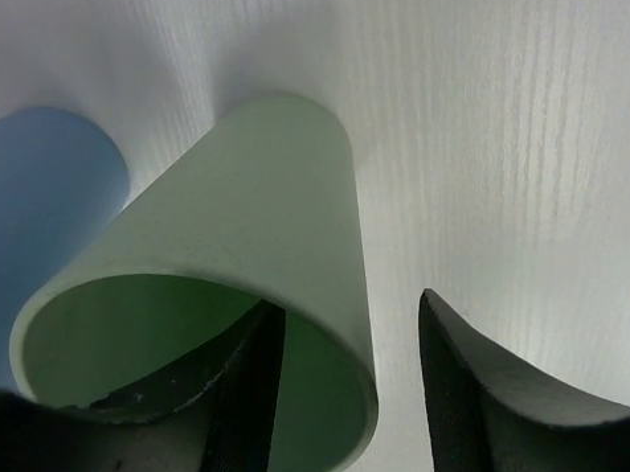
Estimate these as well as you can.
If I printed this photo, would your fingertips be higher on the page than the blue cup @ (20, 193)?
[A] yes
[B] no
[B]
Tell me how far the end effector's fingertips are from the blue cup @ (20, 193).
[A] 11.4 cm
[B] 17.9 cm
[A]
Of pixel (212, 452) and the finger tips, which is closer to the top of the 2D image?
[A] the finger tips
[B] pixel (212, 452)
[A]
